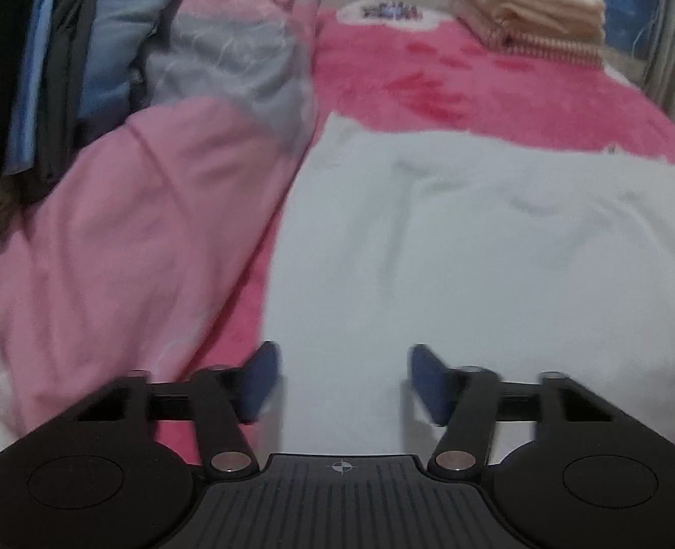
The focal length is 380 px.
Find the depth of the spot at (500,395).
Options: 0.09 m | 0.17 m

0.09 m

So which is further, the spot at (594,327) or the spot at (516,182)?
Options: the spot at (594,327) | the spot at (516,182)

the spot at (516,182)

Work out whether the spot at (443,70) or the spot at (505,388) is the more distant one.
Options: the spot at (505,388) | the spot at (443,70)

the spot at (443,70)

